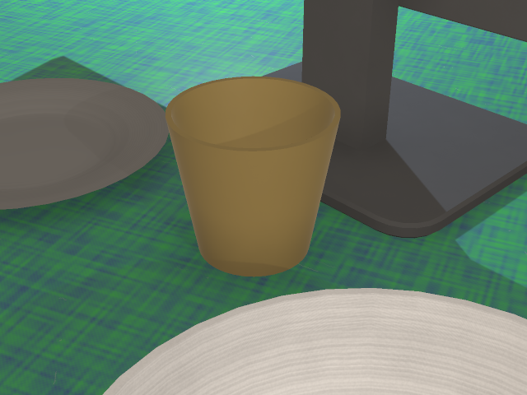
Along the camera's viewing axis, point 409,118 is 54.0 centimetres out.
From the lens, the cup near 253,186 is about 36.0 centimetres away.
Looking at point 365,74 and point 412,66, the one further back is point 412,66.
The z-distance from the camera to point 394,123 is 53.2 centimetres.
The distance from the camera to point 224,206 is 37.2 centimetres.
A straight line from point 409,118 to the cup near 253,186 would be 21.5 centimetres long.
